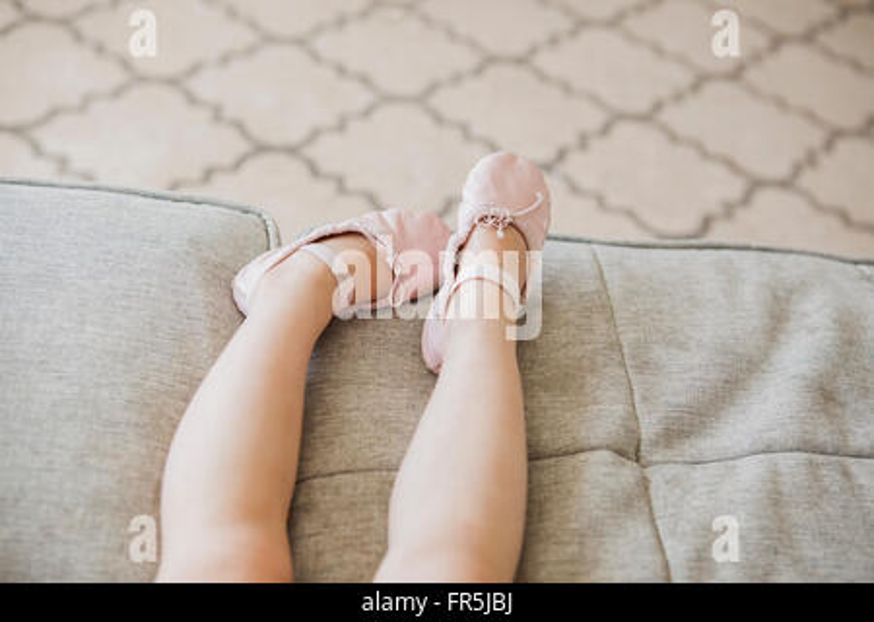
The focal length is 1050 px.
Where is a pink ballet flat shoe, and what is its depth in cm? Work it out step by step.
Position in the image: (500, 210)
Opposite edges: (426, 364), (527, 160)
Size in the image = √((527 − 426)² + (364 − 160)²) = 228 px
Actual size ≈ 12.5 cm
Depth = focal length × actual size ÷ size in the image = 1050 × 12.5 ÷ 228 = 57.6 cm
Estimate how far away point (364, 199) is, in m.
0.74
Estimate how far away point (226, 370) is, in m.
0.45
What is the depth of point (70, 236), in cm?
48.3
